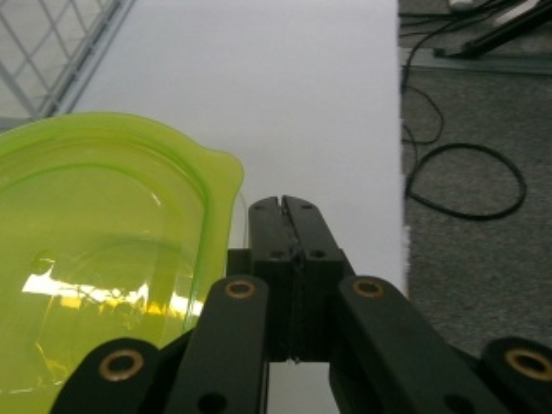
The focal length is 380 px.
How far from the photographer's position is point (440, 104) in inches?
36.64

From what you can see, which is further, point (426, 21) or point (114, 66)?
point (426, 21)

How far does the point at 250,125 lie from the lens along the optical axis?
8.08 inches

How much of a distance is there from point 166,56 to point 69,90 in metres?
0.063

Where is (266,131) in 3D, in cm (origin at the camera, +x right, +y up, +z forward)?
(-0.5, 4.1, 20.3)

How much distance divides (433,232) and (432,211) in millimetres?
47

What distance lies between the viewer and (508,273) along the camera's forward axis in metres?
0.713

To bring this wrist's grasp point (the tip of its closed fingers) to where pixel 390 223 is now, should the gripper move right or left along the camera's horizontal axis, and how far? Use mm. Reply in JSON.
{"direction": "right", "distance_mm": 52}

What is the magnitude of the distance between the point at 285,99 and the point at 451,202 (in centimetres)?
66.8

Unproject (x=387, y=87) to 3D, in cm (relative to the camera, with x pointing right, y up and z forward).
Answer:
(6.4, 7.0, 22.2)

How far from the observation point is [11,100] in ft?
0.633

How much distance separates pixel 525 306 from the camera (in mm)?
685

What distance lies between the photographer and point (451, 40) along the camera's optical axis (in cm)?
105.7

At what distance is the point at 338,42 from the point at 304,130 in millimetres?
79

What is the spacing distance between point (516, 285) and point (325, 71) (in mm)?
659

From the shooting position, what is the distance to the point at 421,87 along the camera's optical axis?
961 mm

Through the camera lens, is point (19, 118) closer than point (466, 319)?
Yes

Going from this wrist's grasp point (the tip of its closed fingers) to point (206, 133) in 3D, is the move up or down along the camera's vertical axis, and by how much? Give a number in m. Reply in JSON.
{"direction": "up", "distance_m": 0.046}

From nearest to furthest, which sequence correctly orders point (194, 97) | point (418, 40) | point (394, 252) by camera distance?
1. point (394, 252)
2. point (194, 97)
3. point (418, 40)

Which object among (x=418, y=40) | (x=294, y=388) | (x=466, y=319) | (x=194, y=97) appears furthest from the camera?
(x=418, y=40)

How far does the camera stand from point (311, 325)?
0.080 metres

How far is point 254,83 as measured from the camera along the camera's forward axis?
0.222 metres

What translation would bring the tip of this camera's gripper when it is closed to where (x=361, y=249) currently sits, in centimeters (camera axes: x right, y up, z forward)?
(3.7, -1.2, 5.7)

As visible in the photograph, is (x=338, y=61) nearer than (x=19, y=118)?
No

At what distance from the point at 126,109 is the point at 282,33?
0.113 meters

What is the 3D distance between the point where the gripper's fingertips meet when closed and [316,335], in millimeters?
40

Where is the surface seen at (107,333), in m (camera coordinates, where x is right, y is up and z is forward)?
(-0.060, -0.045, 0.128)
